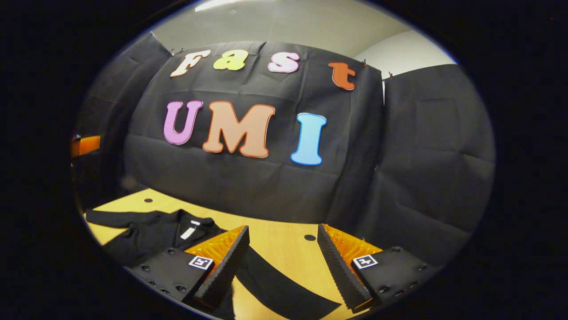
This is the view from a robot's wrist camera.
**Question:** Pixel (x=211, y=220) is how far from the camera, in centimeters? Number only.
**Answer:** 53.0

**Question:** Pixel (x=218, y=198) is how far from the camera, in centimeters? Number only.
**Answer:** 73.2

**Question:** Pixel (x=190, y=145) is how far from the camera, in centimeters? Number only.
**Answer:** 68.8

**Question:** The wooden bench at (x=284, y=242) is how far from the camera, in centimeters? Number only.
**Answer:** 53.4

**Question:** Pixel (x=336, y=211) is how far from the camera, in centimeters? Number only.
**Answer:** 77.6

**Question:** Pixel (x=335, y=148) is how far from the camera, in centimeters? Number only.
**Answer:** 72.8

